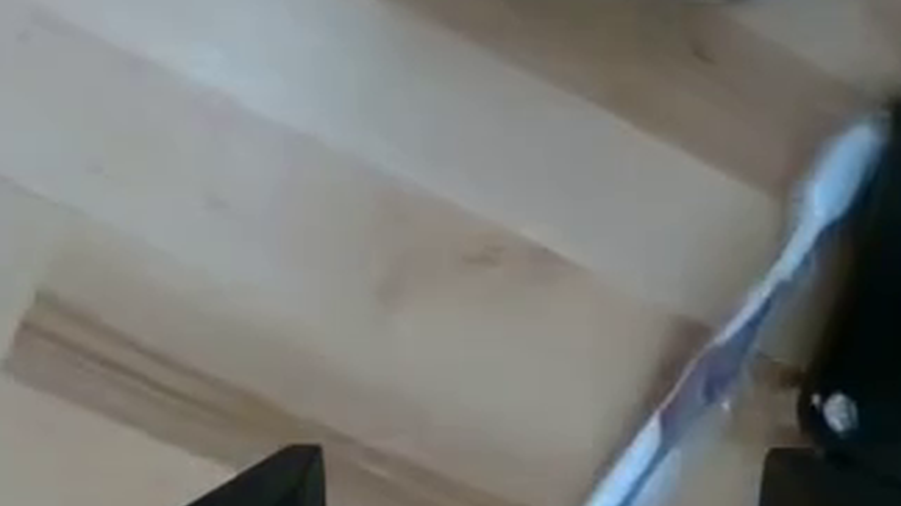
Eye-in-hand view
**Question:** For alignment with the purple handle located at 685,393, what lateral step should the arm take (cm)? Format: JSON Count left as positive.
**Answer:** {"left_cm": -5}

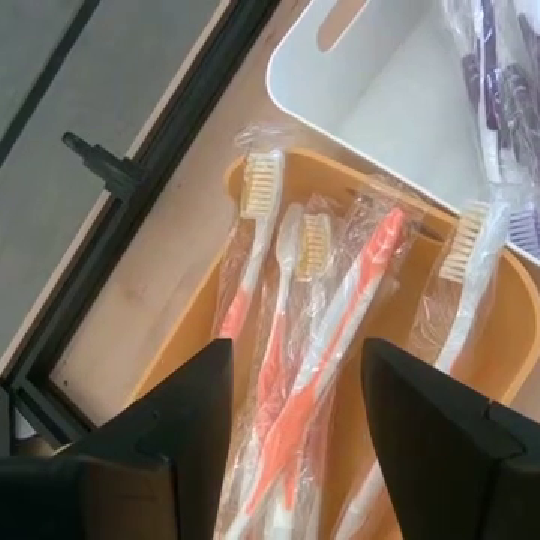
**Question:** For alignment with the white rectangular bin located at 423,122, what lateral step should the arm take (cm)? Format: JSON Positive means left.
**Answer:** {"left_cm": -8}

